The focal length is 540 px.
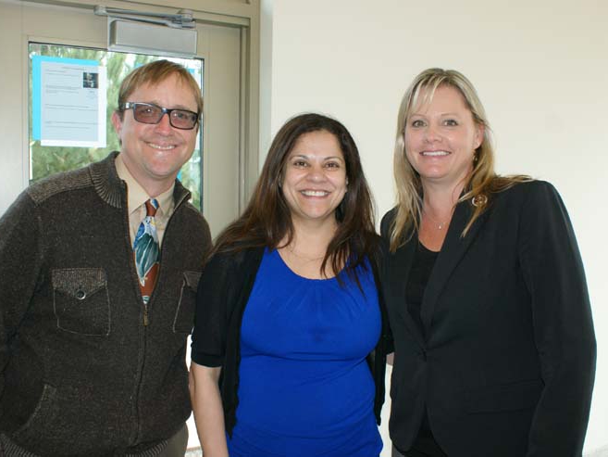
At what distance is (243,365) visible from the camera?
157cm

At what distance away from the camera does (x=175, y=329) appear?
1.54 metres

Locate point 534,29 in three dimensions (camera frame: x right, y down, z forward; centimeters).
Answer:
(126, -109, 298)

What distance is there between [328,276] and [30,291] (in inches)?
32.0

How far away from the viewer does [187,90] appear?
5.09ft

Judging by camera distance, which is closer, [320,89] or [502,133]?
[320,89]

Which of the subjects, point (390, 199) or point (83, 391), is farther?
point (390, 199)

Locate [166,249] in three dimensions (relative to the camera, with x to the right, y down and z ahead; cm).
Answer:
(-40, 6, 155)

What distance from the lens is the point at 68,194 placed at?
1.40 metres

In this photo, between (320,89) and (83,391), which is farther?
(320,89)

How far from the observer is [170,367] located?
157cm

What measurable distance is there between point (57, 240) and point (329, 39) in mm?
1584

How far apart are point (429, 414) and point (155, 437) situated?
30.5 inches

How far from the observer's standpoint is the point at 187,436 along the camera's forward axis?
5.79 ft

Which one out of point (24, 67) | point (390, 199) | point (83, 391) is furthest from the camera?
point (390, 199)

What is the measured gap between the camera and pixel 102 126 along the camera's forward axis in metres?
2.26

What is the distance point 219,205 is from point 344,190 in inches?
38.9

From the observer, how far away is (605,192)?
10.7 feet

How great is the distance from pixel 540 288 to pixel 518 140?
184 centimetres

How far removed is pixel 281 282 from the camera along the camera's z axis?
62.4 inches

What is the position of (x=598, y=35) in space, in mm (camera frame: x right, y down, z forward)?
(1709, -1118, 3156)

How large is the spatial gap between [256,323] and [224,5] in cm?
153

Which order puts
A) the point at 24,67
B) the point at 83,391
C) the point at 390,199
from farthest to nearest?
the point at 390,199, the point at 24,67, the point at 83,391
